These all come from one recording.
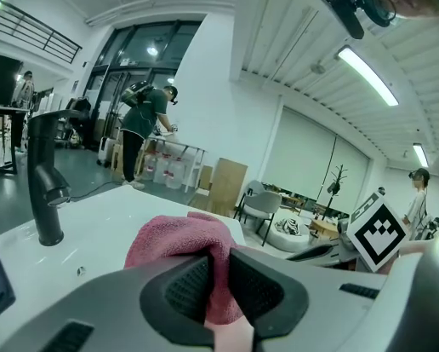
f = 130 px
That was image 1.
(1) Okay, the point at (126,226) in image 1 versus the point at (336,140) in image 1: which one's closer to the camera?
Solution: The point at (126,226) in image 1.
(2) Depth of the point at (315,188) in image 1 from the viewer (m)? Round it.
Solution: 3.0 meters, roughly.
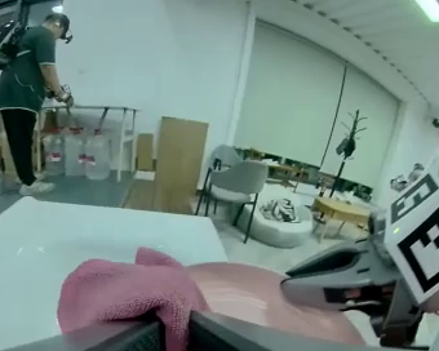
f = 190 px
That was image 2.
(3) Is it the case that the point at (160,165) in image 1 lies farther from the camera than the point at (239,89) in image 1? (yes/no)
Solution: no
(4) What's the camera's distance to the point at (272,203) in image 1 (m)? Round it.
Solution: It's roughly 1.5 meters from the lens.
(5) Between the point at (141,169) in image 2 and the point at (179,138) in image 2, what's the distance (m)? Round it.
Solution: 0.7 meters or so.
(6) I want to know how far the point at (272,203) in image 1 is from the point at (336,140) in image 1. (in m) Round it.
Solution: ~3.2 meters
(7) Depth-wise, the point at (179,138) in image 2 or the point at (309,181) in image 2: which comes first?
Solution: The point at (179,138) in image 2 is nearer.
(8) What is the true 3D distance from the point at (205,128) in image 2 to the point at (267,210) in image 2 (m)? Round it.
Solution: My estimate is 1.3 meters.
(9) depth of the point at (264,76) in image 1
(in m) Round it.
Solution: Roughly 2.5 meters.
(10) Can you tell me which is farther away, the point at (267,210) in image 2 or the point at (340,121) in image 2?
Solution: The point at (340,121) in image 2 is the more distant one.
